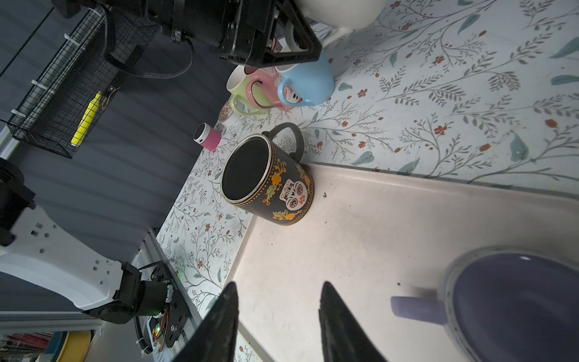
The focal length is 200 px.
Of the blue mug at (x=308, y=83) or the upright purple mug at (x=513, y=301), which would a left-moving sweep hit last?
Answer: the blue mug
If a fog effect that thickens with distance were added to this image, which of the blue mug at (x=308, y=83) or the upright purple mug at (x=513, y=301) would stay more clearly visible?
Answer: the upright purple mug
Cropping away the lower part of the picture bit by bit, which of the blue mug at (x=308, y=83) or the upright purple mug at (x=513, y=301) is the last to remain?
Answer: the blue mug
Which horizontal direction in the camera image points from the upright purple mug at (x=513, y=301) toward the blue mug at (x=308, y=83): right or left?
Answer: left
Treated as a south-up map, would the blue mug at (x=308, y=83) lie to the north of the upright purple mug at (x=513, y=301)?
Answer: no
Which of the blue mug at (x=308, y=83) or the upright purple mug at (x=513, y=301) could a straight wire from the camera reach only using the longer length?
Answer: the blue mug
